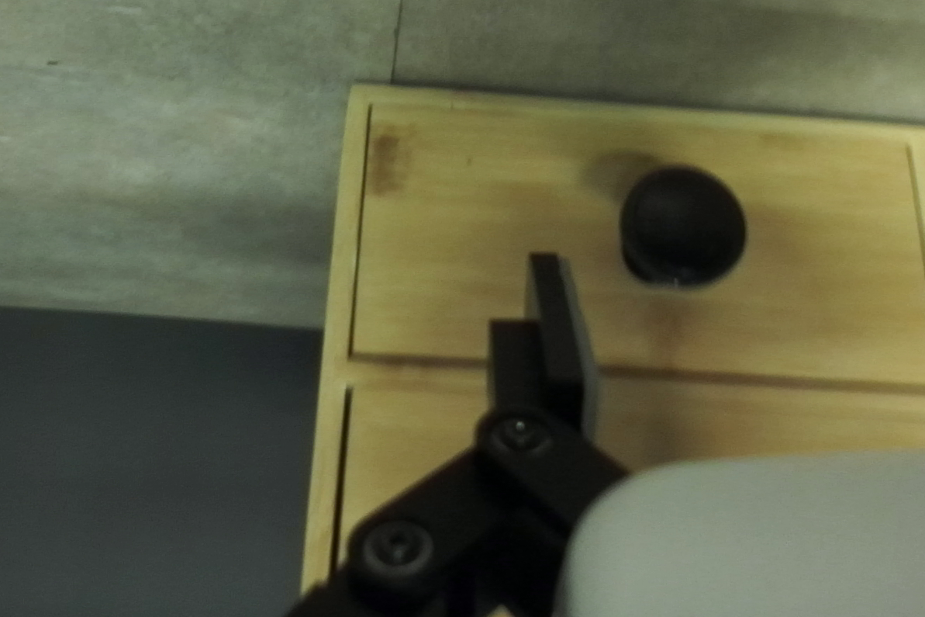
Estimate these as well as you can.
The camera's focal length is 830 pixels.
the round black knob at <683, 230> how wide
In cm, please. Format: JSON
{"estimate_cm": 3.0}
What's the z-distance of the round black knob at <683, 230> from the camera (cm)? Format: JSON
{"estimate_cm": 19.8}
